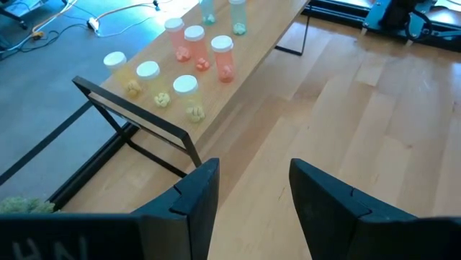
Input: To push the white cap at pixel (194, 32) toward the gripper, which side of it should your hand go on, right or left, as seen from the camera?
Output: Left
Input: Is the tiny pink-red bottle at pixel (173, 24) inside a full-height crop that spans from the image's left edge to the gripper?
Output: Yes
